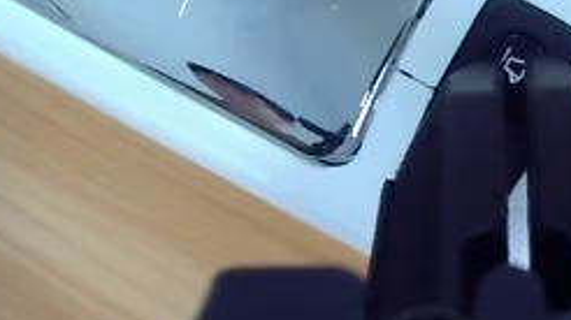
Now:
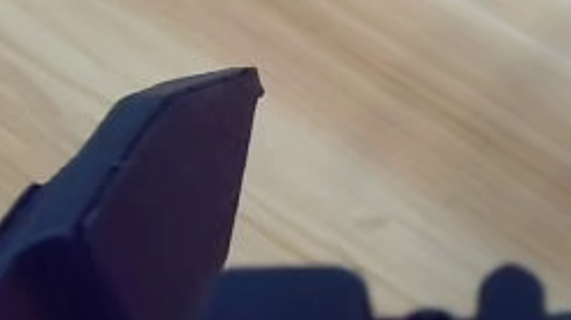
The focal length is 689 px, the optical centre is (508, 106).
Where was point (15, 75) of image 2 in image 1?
out of view
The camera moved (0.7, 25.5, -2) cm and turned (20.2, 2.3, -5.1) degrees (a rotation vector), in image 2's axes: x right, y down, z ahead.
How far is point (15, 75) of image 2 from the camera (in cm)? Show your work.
Same point in image 1: out of view, so can't triangulate
Estimated depth: about 32.8 cm
